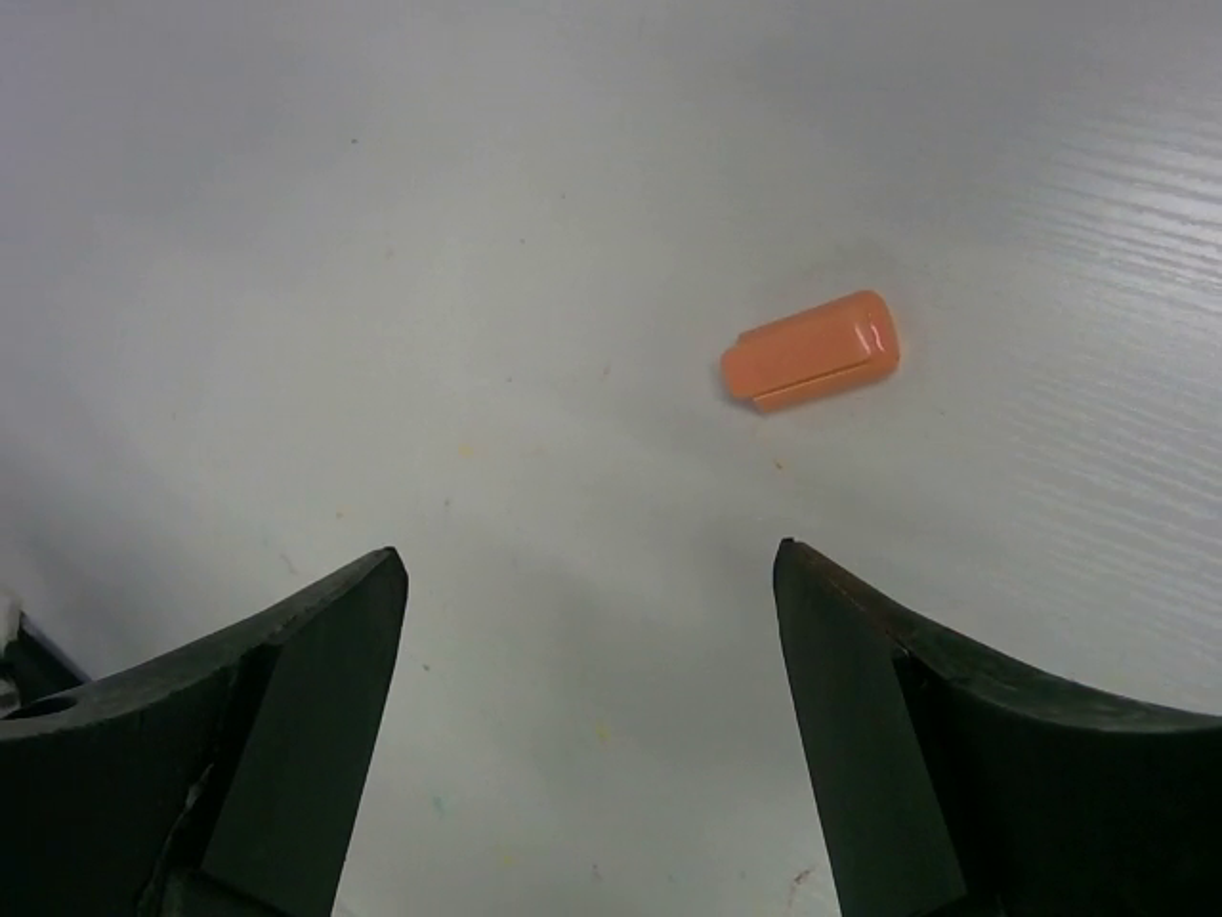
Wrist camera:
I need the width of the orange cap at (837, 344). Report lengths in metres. around 0.022m
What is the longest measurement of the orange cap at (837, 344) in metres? around 0.046m
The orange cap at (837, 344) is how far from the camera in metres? around 0.192m
